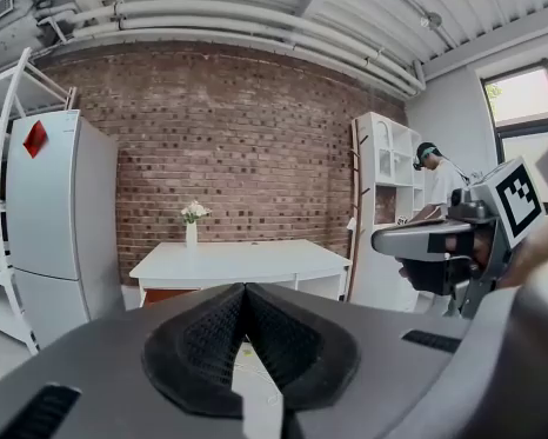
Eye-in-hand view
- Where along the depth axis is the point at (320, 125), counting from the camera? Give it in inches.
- 63.4 in from the camera.
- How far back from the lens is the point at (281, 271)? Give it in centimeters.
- Estimated at 96.6 cm.
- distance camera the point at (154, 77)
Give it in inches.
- 39.4 in from the camera.
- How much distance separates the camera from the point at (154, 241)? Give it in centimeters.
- That's 121.3 cm.
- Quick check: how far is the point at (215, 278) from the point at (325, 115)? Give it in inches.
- Looks like 69.0 in.
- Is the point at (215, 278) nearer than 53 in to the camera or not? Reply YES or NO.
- YES
